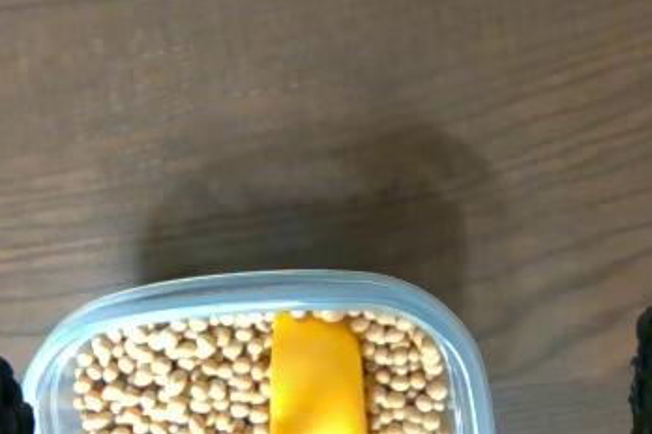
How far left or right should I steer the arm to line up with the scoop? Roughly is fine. right: 4 mm
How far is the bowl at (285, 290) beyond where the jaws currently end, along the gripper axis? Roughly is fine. 101 mm
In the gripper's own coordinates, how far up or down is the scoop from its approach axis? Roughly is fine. down: 86 mm
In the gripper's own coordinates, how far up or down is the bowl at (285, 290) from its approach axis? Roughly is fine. down: 50 mm
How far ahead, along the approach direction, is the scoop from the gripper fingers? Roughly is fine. 83 mm
